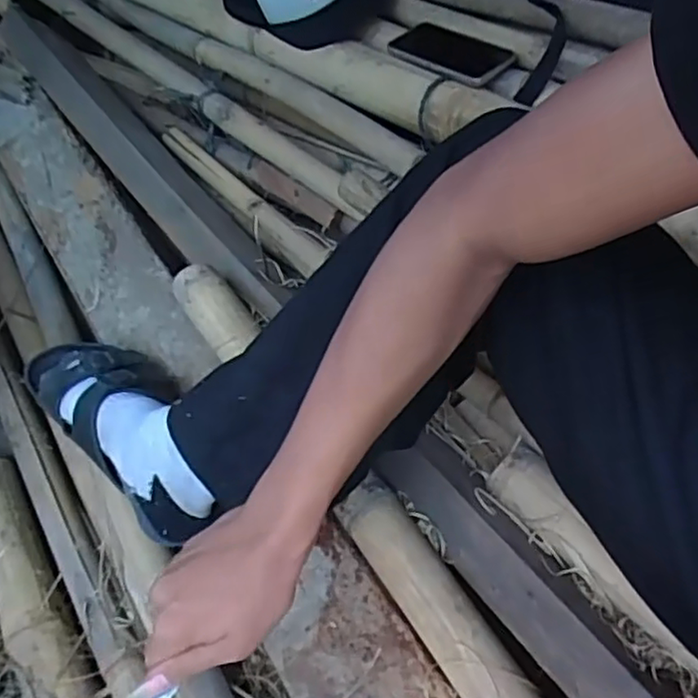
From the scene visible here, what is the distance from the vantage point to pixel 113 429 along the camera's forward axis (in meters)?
0.604

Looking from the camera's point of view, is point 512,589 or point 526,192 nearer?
point 526,192

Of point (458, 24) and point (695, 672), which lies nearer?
point (695, 672)

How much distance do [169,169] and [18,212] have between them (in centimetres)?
21.5

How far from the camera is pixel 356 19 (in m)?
0.883

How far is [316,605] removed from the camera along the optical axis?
1.897ft

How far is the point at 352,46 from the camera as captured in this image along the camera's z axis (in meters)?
0.866

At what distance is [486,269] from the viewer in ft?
1.201

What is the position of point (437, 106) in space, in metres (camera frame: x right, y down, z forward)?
(0.108, -0.292, 0.778)

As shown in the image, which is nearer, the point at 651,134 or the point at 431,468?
the point at 651,134

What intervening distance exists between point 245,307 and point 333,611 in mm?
312

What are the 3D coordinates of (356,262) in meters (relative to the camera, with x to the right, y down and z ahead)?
(0.007, -0.068, 0.515)

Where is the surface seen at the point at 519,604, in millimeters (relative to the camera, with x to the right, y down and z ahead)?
(139, 206, 517)

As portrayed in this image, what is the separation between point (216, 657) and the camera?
1.345 ft

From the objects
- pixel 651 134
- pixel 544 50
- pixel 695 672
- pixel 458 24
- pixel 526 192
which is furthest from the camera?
pixel 458 24

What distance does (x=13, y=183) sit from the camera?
0.961 metres

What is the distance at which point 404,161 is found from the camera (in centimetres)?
78.1

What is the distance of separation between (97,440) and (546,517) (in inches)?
16.27

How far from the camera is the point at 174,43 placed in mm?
1111

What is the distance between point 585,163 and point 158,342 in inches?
22.50

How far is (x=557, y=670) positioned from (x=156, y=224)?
0.640 metres

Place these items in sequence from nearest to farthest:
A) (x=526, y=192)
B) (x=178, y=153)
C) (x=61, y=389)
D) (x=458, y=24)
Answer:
(x=526, y=192), (x=61, y=389), (x=458, y=24), (x=178, y=153)

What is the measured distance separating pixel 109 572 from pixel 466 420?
387 mm
